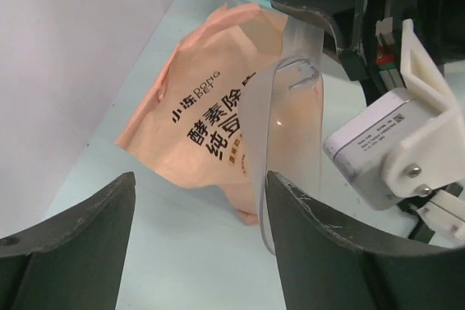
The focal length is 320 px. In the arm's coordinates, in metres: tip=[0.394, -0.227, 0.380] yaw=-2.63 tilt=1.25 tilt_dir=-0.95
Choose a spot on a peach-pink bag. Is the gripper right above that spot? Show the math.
Peach-pink bag: pixel (182, 131)
Where the gripper would land: (284, 225)
Offset right in the image ~ -0.076 m
Offset up in the image ~ 0.083 m
Image right, in the arm's axes = (cos(yaw), sin(yaw)) = (cos(-2.63), sin(-2.63)) = (-0.872, -0.490)
Image up, in the arm's axes = (-sin(yaw), cos(yaw)) = (0.490, -0.872)
Move = offset right * image right + offset up * image up = -0.076 * (-0.872, -0.490) + 0.083 * (0.490, -0.872) = (0.107, -0.035) m
Target = tip + move = (0.394, -0.227) + (0.107, -0.035) = (0.501, -0.262) m
Distance to move = sqrt(0.107**2 + (-0.035)**2) = 0.113 m
Lined up (within 0.02 m)? 0.113 >= 0.02, so no
